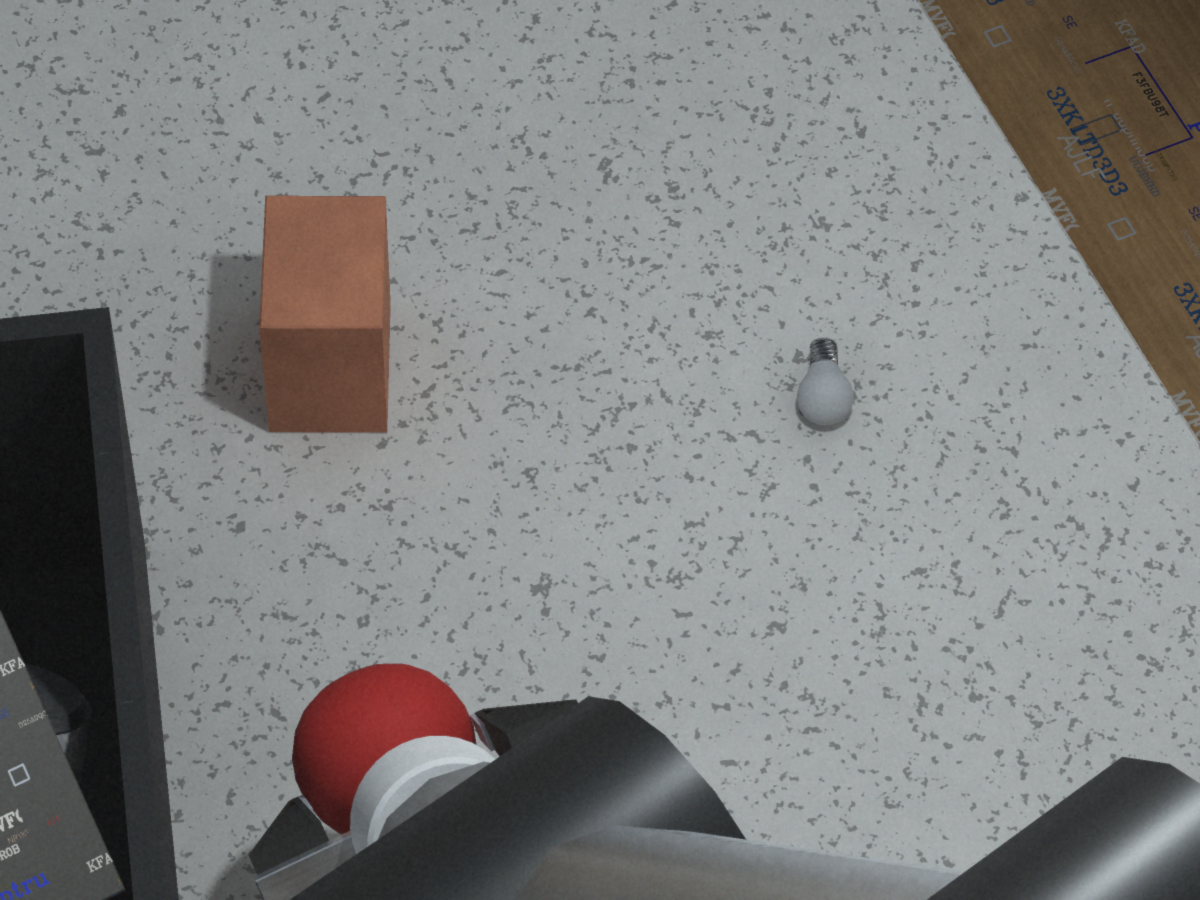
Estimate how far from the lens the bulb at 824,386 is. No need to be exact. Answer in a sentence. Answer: The camera's distance to the bulb at 824,386 comes out to 166 cm.
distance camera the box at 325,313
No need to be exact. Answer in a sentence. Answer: The box at 325,313 has a depth from the camera of 160 cm.
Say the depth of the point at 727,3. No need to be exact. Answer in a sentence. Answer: Judging by eye, the point at 727,3 is 179 cm from the camera.
